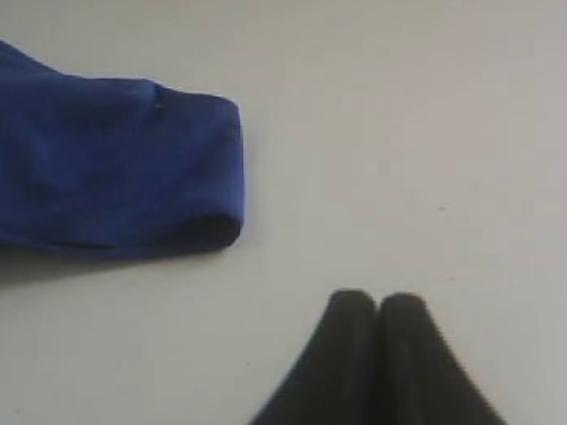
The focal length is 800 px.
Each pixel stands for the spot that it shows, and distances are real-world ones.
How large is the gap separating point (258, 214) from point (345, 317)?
0.284 m

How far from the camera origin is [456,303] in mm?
346

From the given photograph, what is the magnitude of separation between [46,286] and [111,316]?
0.033 meters

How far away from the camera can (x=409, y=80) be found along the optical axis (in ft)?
1.608

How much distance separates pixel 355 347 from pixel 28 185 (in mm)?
321

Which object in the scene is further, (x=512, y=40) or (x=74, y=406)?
(x=512, y=40)

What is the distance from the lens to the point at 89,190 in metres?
0.394

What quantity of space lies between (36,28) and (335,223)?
0.260 metres

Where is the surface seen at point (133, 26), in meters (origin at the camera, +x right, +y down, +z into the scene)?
(-0.098, -0.121, 0.533)

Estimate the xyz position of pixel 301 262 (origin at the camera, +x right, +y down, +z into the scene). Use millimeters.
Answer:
(8, 22, 364)

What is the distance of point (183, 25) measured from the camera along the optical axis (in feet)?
1.763

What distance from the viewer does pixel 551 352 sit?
0.326 metres

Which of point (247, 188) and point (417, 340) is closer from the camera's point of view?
point (417, 340)

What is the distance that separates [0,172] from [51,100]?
0.048m

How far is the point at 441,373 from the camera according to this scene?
9.2 cm

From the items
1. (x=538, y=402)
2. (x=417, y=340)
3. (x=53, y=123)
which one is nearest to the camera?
(x=417, y=340)

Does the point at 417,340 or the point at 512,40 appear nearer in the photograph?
the point at 417,340

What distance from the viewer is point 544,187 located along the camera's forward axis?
1.346 feet

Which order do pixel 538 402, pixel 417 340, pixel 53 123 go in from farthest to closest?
pixel 53 123 > pixel 538 402 > pixel 417 340

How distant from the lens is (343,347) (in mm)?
98

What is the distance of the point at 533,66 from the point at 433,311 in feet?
0.782

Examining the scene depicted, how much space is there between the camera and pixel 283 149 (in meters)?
0.431

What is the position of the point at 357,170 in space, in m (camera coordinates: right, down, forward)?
(0.038, -0.022, 0.418)
